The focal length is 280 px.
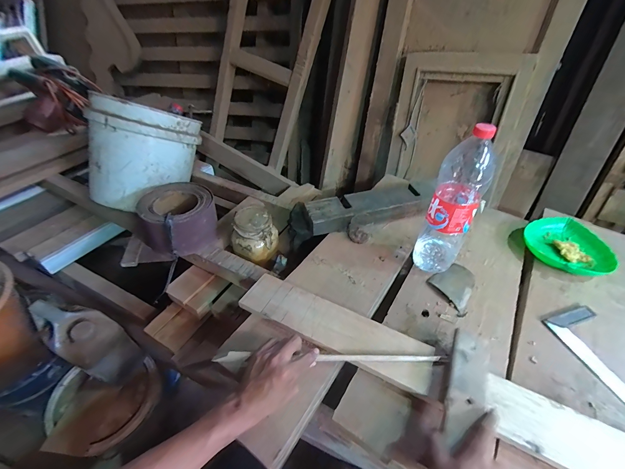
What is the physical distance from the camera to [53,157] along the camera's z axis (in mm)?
975

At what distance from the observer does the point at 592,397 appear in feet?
1.473

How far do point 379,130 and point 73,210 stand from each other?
1160mm

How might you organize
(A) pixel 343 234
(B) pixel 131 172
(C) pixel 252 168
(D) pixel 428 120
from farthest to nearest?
(C) pixel 252 168 → (D) pixel 428 120 → (B) pixel 131 172 → (A) pixel 343 234

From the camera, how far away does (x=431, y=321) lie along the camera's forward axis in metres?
0.546

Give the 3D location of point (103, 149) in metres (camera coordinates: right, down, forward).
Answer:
(-0.558, -0.228, 0.750)

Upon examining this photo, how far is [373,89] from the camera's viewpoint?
935 millimetres

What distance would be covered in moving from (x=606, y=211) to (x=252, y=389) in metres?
1.151

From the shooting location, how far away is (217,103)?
118.2 cm

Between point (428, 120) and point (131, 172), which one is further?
point (428, 120)

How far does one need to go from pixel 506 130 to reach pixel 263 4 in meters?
1.012

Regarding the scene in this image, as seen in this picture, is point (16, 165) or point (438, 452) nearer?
point (438, 452)

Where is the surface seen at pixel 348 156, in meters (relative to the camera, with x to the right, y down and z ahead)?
(0.140, -0.305, 1.093)

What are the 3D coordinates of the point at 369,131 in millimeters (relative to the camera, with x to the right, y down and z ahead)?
(204, -367, 998)

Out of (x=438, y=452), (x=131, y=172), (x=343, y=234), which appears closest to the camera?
(x=438, y=452)

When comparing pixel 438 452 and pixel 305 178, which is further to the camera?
pixel 305 178

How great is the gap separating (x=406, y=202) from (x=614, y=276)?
48.5 cm

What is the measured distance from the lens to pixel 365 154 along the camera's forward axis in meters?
1.023

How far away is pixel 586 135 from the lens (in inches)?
32.96

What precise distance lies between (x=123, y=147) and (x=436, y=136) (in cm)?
94.7

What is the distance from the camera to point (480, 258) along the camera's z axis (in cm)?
66.7

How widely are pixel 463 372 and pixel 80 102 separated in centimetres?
150.9

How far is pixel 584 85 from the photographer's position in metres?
0.878
